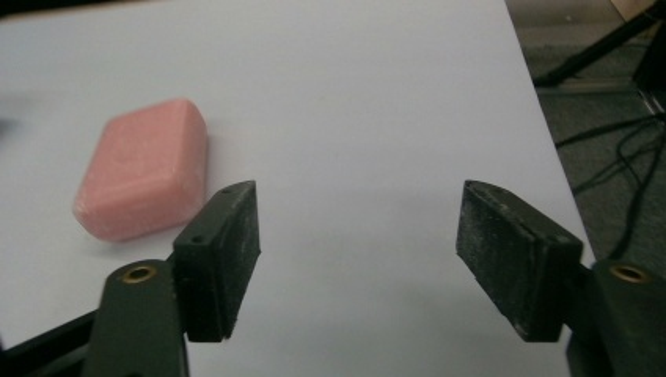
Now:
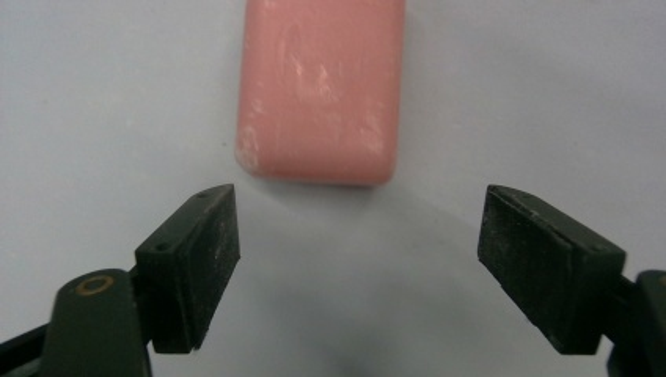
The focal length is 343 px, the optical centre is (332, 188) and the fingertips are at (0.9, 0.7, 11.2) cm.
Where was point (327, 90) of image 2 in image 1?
[137, 154]
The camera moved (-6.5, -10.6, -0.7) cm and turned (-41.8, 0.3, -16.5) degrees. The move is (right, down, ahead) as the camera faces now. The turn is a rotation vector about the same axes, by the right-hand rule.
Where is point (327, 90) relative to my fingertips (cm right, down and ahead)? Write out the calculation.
Match in image 1: (137, 154)
Lens distortion: small
With the camera's turn undone = (137, 154) rotated by (41.8, -0.3, 16.5) degrees = (98, -294)
Parallax in y = -294 - 90 = -384 px
Pixels from centre = -294 - 188 = -482 px
Depth = (focal length * move down - pixels from centre * move ahead) / parallax = (343 * (-10.6) - (-482) * (-0.7)) / (-384) = (-3635.8 - 337.4) / (-384) = -3973.2 / (-384) = 10.3 cm
Right of the camera = (x - centre x) * depth / focal length = (327 - 332) * 10.3 / 343 = -0.2 cm
Down from the camera = (y - centre y) * depth / focal length = (90 - 188) * 10.3 / 343 = -2.9 cm
Offset = (right, down, depth) - fingertips = (-0.2, -2.9, 10.3) - (0.9, 0.7, 11.2) = (-1.1, -3.6, -0.9) cm
If I closed now, would that point be between the fingertips? no
